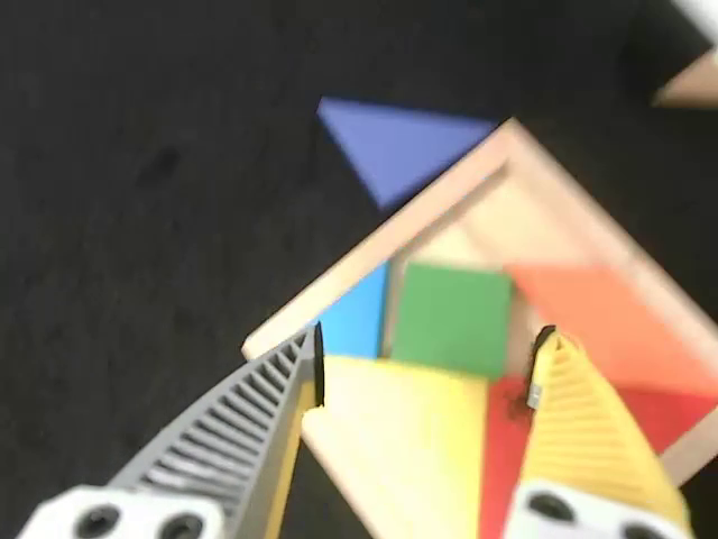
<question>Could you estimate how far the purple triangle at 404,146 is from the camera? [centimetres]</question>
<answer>18.0 cm</answer>
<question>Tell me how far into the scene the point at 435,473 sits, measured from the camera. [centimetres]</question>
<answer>16.4 cm</answer>
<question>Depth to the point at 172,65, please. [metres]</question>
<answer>0.209 m</answer>
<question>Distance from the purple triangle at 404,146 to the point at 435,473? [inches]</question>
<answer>4.3 in</answer>
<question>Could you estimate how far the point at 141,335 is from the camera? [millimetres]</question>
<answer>193 mm</answer>
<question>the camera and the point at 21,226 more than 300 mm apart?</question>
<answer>No</answer>
